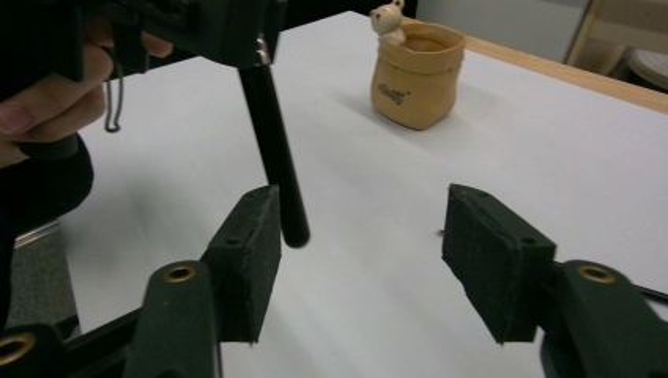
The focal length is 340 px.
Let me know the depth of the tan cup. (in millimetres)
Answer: 304
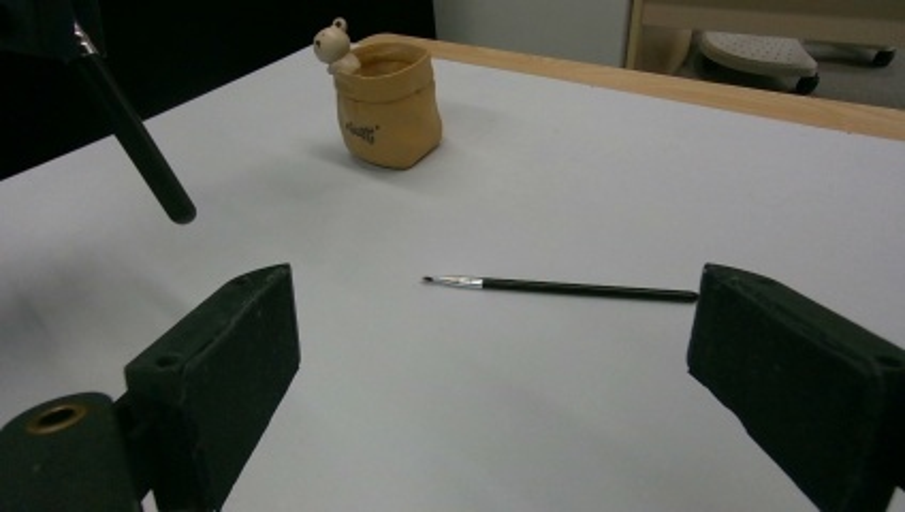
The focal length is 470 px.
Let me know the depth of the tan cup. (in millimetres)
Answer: 346
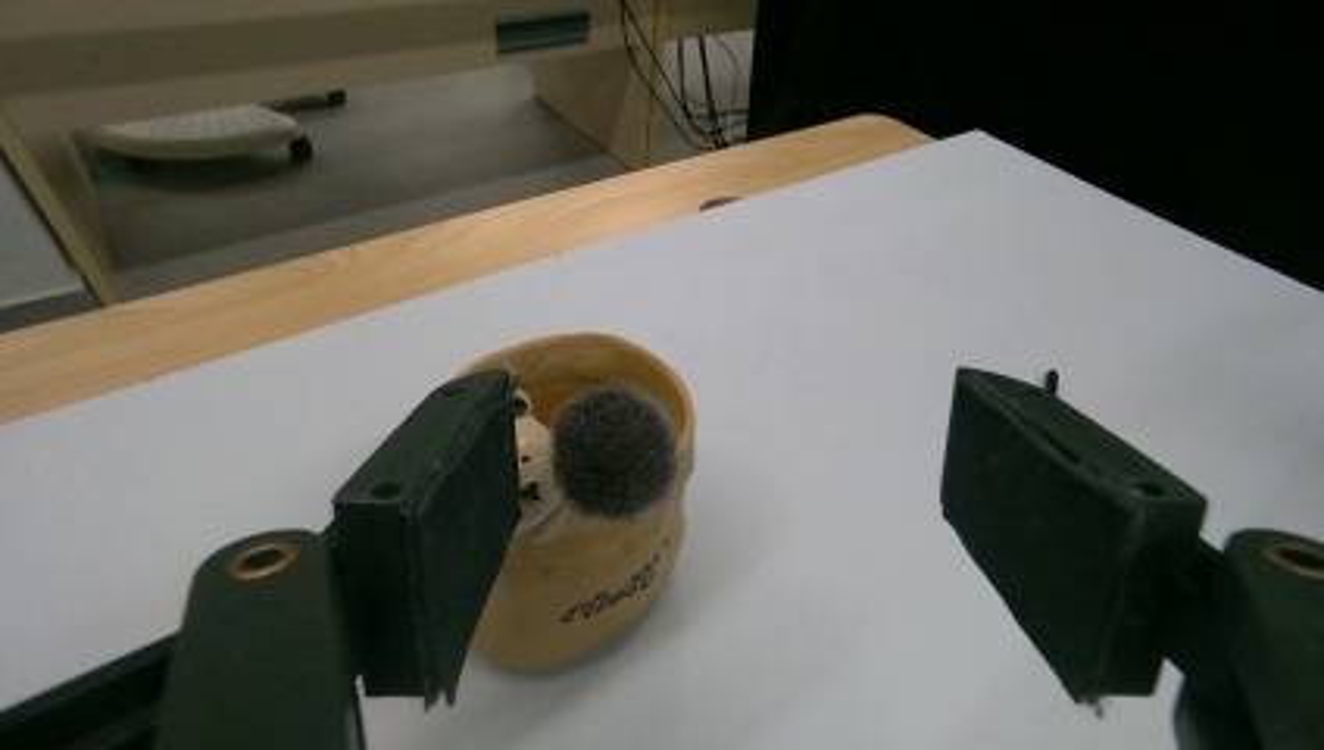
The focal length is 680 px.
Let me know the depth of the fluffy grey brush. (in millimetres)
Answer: 117
